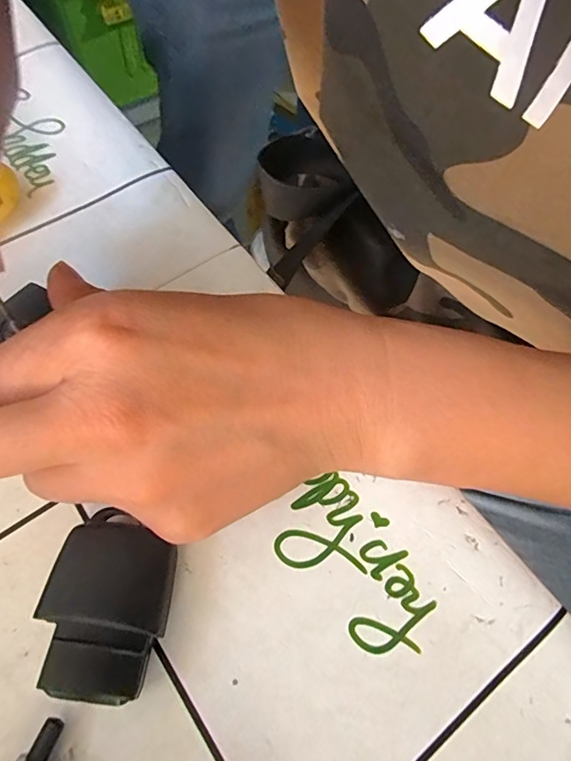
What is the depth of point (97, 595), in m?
0.128
